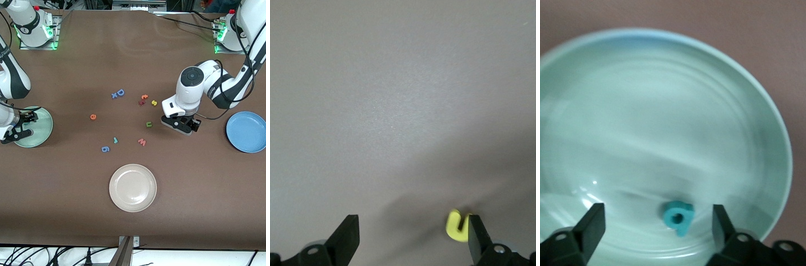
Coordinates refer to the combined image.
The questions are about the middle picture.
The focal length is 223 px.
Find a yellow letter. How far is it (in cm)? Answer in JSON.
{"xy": [456, 225], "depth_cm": 19.3}
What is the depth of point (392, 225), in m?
0.206
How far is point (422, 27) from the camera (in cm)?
19.5
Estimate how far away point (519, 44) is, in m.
0.186
